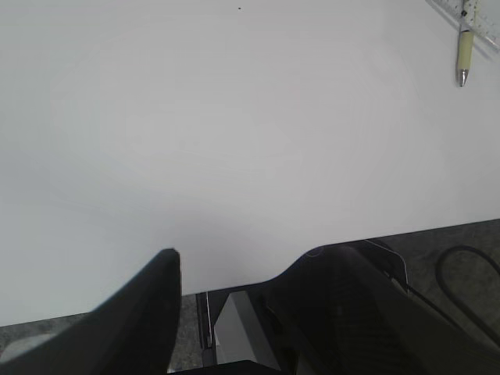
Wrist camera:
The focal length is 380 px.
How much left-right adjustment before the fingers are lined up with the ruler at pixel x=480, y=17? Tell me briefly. 22.2 cm right, more or less.
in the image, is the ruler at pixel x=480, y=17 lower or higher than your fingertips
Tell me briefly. In the image, the ruler at pixel x=480, y=17 appears higher than the fingertips.
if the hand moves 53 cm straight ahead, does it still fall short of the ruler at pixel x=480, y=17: No
